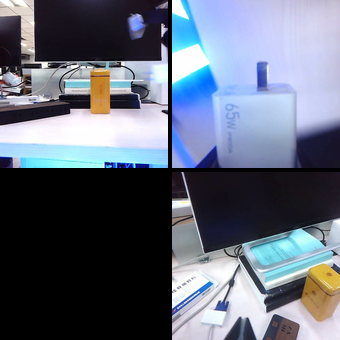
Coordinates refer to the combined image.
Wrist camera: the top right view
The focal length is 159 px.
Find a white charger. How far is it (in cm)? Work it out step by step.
Location: (255, 126)
Edge pixels: (214, 114), (296, 114)
Size in pixels = 296 − 214 = 82 px
Real size ≈ 3.9 cm
Depth = focal length × real size / size in pixels = 159 × 3.9 / 82 = 7.6 cm
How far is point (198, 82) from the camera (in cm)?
22.0
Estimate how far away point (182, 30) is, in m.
0.199
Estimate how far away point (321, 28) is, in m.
0.193
